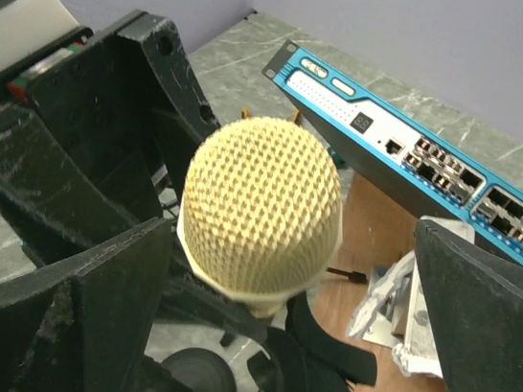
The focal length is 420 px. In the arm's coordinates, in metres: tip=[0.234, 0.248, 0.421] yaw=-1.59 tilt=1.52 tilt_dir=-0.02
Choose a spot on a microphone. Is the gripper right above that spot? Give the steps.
Microphone: at (261, 236)
Spot straight below the gripper: (290, 226)
Error right in the image ≈ -0.007 m
Error up in the image ≈ -0.017 m
Image right, in the arm's axes = (cos(yaw), sin(yaw)) = (cos(-1.59), sin(-1.59)) = (-0.019, -1.000)
Image up, in the arm's axes = (-sin(yaw), cos(yaw)) = (1.000, -0.019)
Move = error right * image right + error up * image up = -0.007 * (-0.019, -1.000) + (-0.017) * (1.000, -0.019) = (-0.017, 0.007) m
Target = tip + move = (0.234, 0.248) + (-0.017, 0.007) = (0.217, 0.255) m
Distance to move = sqrt((-0.017)^2 + 0.007^2) = 0.018 m
Lined up (within 0.02 m)? 0.018 < 0.02, so yes
